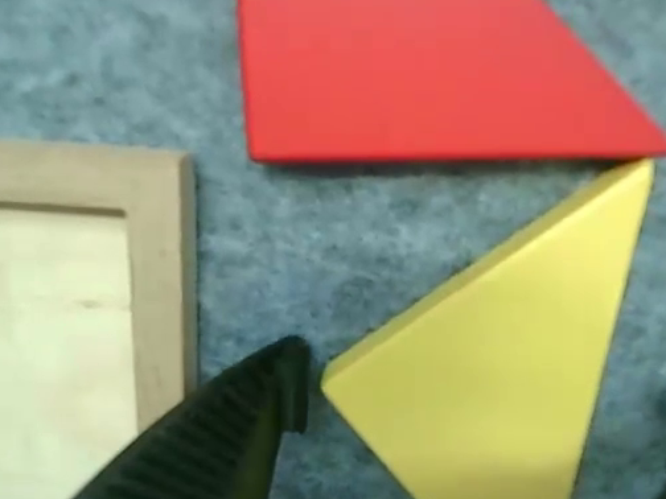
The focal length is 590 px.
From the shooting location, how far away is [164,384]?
111mm

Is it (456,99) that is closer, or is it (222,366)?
(456,99)

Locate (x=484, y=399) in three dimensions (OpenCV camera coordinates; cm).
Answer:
(2.7, 2.7, 10.6)

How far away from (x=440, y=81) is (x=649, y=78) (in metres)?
0.036

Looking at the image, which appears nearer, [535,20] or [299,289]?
[535,20]

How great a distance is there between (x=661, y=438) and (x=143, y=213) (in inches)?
4.15

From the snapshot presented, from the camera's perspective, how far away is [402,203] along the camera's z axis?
0.106 m

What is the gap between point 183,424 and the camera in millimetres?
93

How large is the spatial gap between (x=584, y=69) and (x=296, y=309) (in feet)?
0.211

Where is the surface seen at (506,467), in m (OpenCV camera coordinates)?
(0.032, 0.040, 0.110)

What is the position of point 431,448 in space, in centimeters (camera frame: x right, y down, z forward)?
(1.8, 3.6, 11.0)

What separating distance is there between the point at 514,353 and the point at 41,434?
0.096m

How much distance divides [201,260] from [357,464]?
52 millimetres

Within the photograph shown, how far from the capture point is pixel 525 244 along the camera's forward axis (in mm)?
97

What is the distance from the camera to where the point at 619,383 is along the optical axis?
0.112 m

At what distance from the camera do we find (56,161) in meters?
0.101

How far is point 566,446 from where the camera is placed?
0.108m

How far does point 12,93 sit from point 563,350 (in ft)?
0.348

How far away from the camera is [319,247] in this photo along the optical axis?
11.0cm

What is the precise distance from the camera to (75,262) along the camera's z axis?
0.365ft

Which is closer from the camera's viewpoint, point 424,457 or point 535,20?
point 535,20
